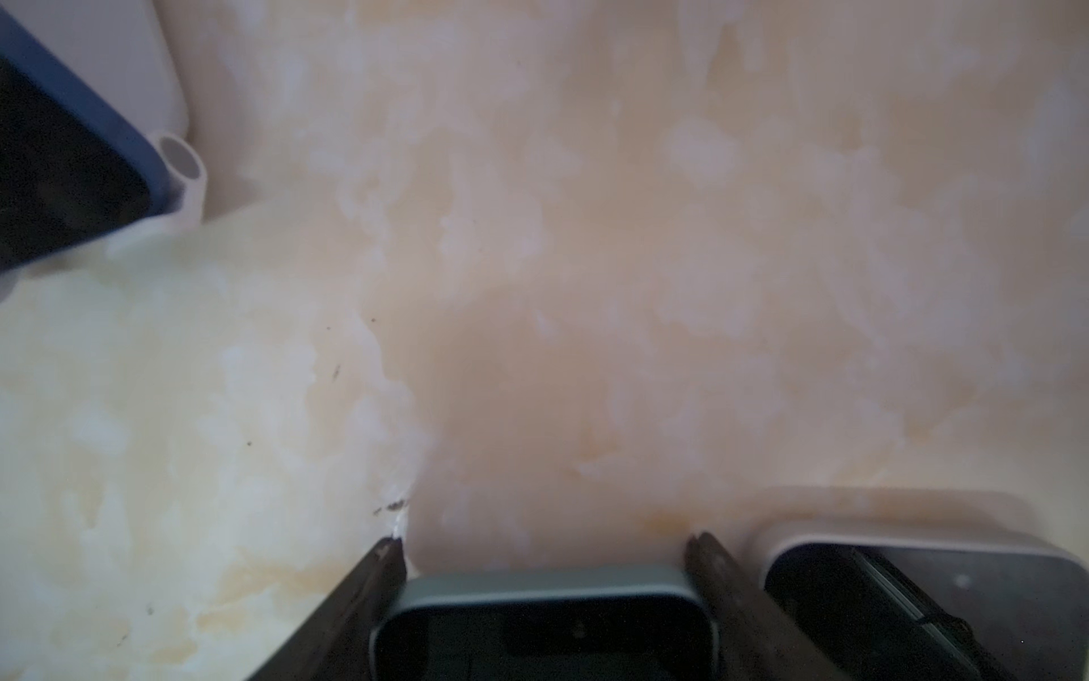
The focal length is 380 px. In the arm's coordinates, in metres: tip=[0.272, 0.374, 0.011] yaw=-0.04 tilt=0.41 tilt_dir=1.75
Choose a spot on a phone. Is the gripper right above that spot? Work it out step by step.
Phone: at (100, 185)
Where the gripper would land: (539, 546)
Offset right in the image: about -0.084 m
Offset up in the image: about 0.081 m
Image right, in the arm's axes = (cos(yaw), sin(yaw)) = (cos(-0.04), sin(-0.04)) = (0.999, -0.040)
Image up, in the arm's axes = (-sin(yaw), cos(yaw)) = (0.040, 0.999)
Move = offset right * image right + offset up * image up = -0.084 * (0.999, -0.040) + 0.081 * (0.040, 0.999) = (-0.081, 0.084) m
Goal = tip + move = (0.272, 0.374) + (-0.081, 0.084) = (0.191, 0.458) m
Distance to move = sqrt((-0.081)^2 + 0.084^2) = 0.117 m
Lined up (within 0.02 m)? 0.117 >= 0.02, so no
